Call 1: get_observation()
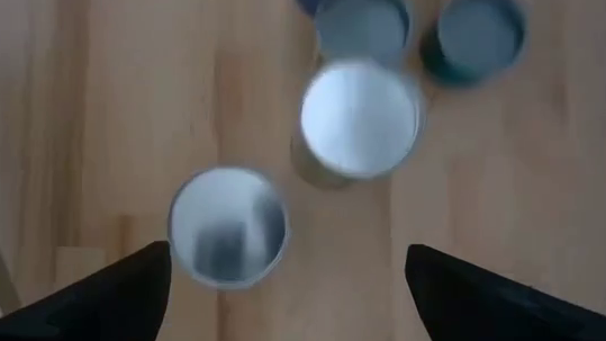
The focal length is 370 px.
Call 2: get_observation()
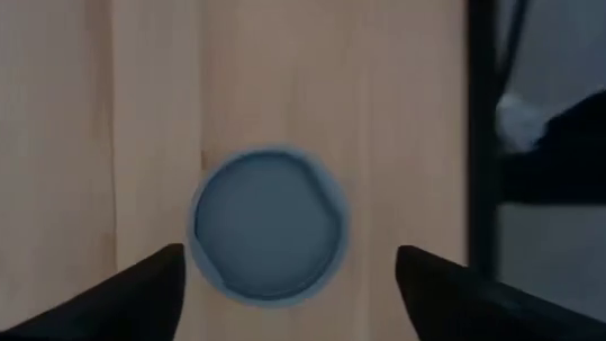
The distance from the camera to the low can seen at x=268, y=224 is 15.9 cm.
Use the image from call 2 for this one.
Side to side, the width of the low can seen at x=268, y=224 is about 6.8 cm.
